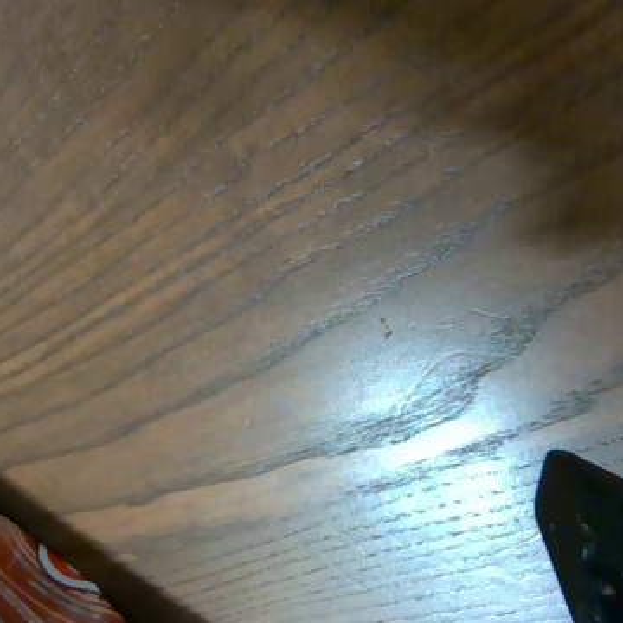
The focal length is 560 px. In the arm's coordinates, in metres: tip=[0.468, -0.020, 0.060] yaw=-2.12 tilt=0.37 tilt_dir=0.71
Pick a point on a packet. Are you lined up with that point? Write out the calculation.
Packet: pixel (25, 587)
Spot straight below the gripper: (323, 364)
Gap right in the image ≈ -0.108 m
Gap up in the image ≈ -0.106 m
Image right, in the arm's axes = (cos(yaw), sin(yaw)) = (cos(-2.12), sin(-2.12)) = (-0.522, -0.853)
Image up, in the arm's axes = (-sin(yaw), cos(yaw)) = (0.853, -0.522)
Move = gap right * image right + gap up * image up = -0.108 * (-0.522, -0.853) + (-0.106) * (0.853, -0.522) = (-0.034, 0.147) m
Goal = tip + move = (0.468, -0.020) + (-0.034, 0.147) = (0.434, 0.127) m
Length of the move = sqrt((-0.034)^2 + 0.147^2) = 0.151 m
Lined up (within 0.02 m)? 0.151 >= 0.02, so no
